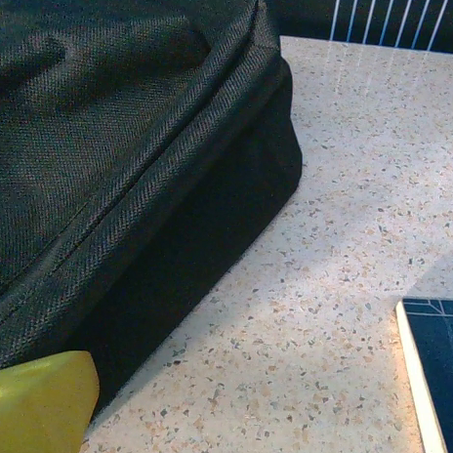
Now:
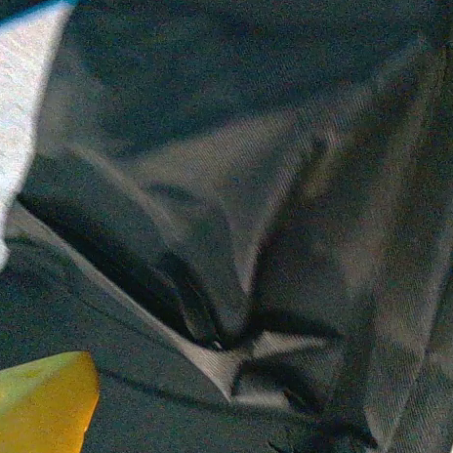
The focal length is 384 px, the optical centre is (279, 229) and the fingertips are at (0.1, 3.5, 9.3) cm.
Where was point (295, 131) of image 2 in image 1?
[32, 28]
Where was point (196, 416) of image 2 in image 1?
out of view
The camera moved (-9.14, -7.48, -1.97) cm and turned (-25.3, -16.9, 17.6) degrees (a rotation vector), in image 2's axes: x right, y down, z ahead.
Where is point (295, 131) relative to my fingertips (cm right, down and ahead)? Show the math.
Match in image 1: (32, 28)
Lens distortion: small
With the camera's turn undone = (32, 28) rotated by (25.3, 16.9, -17.6) degrees = (38, -101)
Shift in x = 38 - 295 = -257 px
Pixels from centre = 38 - 279 = -241 px
Depth = (focal length * move right - pixels from centre * move ahead) / shift = (384 * (-9.14) - (-241) * (-1.97)) / (-257) = (-3509.76 - 474.77) / (-257) = -3984.53 / (-257) = 15.5 cm
Right of the camera = (x - centre x) * depth / focal length = (295 - 279) * 15.5 / 384 = 0.6 cm
Down from the camera = (y - centre y) * depth / focal length = (131 - 229) * 15.5 / 384 = -4.0 cm
Offset = (right, down, depth) - fingertips = (0.6, -4.0, 15.5) - (0.1, 3.5, 9.3) = (0.5, -7.5, 6.2) cm
If I closed now, would that point be between the fingertips? no
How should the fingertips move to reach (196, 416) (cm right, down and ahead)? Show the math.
Match in image 1: out of view, so can't triangulate
Depth ~ 20.6 cm
Right of the camera = (x - centre x) * depth / focal length = (196 - 279) * 20.6 / 384 = -4.5 cm
Down from the camera = (y - centre y) * depth / focal length = (416 - 229) * 20.6 / 384 = 10.0 cm
Offset = (right, down, depth) - fingertips = (-4.5, 10.0, 20.6) - (0.1, 3.5, 9.3) = (-4.6, 6.5, 11.3) cm
If I closed now, would that point be between the fingertips? no
